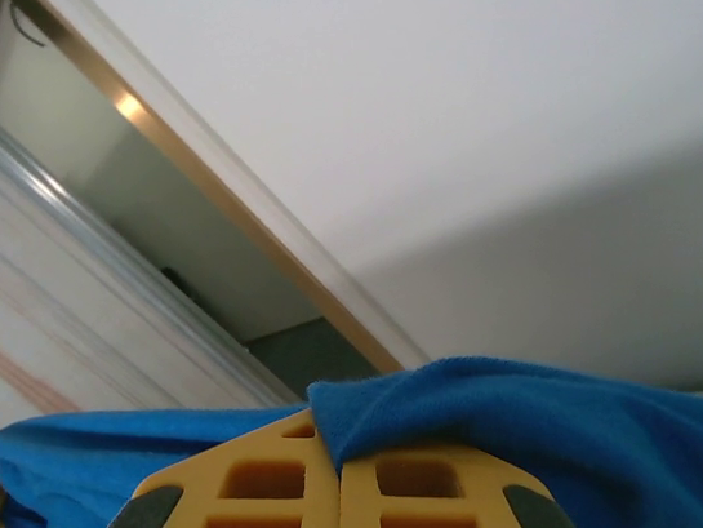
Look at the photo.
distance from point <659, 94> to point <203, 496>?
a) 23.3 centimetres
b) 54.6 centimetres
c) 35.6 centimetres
b
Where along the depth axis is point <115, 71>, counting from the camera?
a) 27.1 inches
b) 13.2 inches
a
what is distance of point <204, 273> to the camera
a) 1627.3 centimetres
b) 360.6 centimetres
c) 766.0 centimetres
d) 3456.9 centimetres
b
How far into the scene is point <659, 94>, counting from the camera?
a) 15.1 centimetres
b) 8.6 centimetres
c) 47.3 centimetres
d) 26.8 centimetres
c
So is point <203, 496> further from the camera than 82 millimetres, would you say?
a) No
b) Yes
a
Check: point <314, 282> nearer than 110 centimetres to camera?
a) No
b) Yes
b
